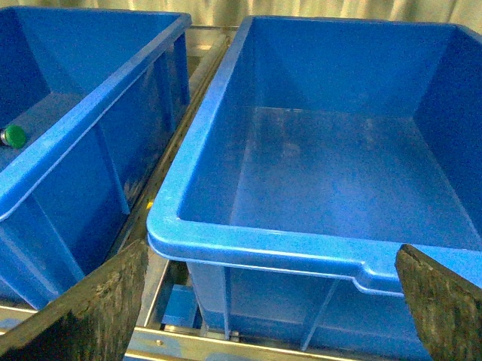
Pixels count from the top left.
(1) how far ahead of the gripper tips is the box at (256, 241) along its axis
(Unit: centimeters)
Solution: About 4.1 cm.
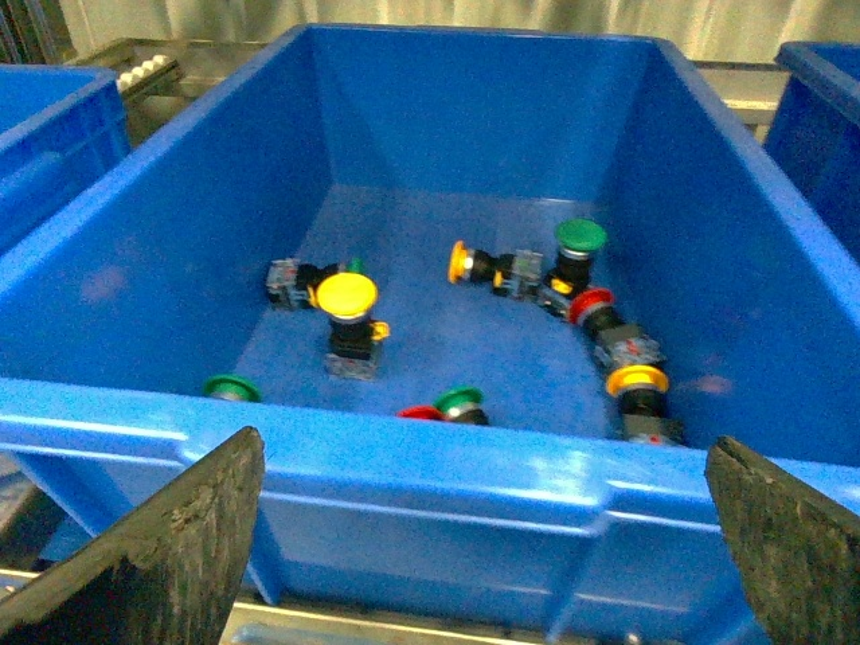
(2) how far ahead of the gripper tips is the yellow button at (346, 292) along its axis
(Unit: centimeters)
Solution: About 24.7 cm.
